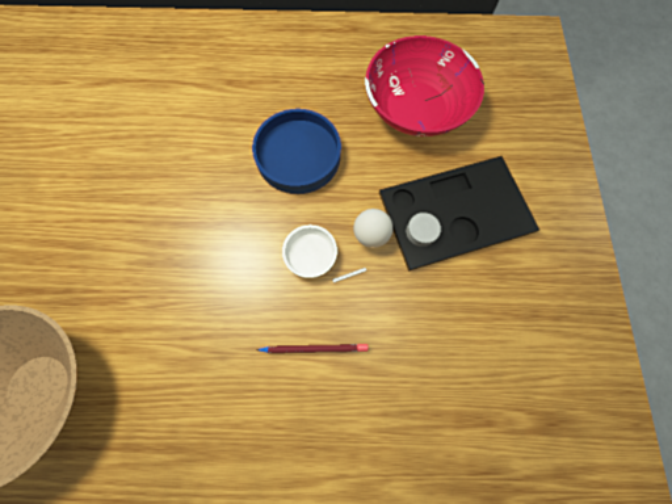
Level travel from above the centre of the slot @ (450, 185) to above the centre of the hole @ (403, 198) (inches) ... 2
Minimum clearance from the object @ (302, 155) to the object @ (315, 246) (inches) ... 2
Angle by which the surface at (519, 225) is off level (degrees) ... 0
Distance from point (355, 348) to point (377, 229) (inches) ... 5
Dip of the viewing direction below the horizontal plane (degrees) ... 73
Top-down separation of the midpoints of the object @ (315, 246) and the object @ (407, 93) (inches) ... 9
